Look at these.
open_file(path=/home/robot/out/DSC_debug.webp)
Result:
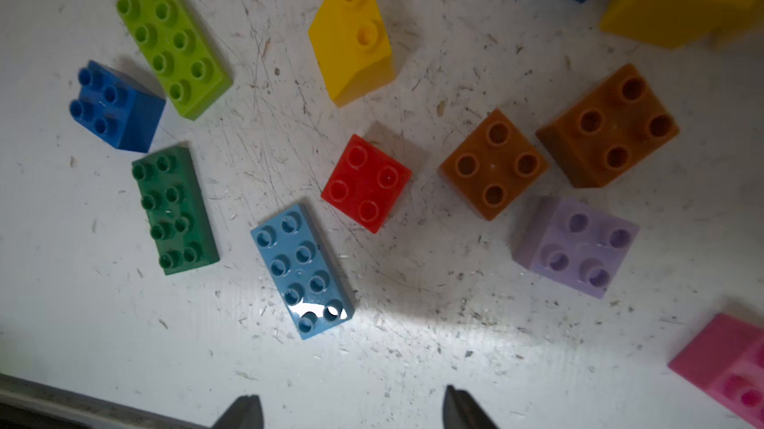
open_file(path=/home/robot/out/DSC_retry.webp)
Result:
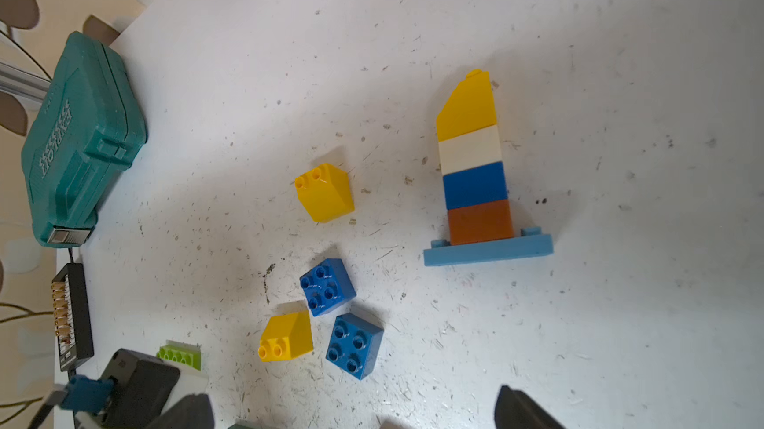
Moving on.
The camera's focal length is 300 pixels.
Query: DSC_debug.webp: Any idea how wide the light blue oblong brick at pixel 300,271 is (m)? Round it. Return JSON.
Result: {"value_m": 0.03}
